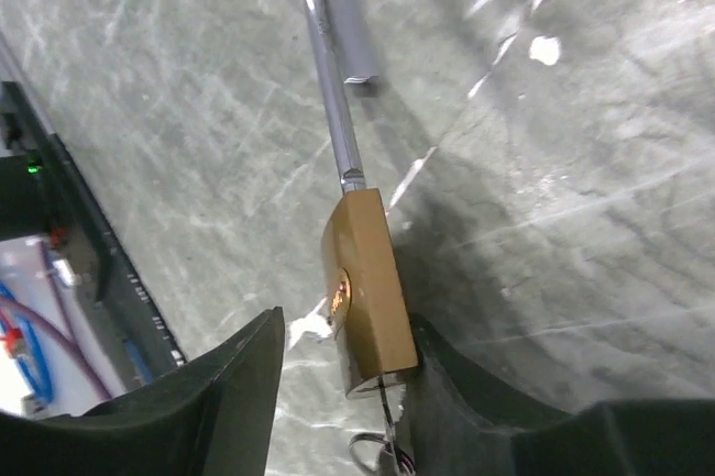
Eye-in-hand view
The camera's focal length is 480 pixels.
**Question:** How far am I from the small brass padlock, measured at the fingertips? I need it in cm. Return JSON.
**Answer:** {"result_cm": 3.8}

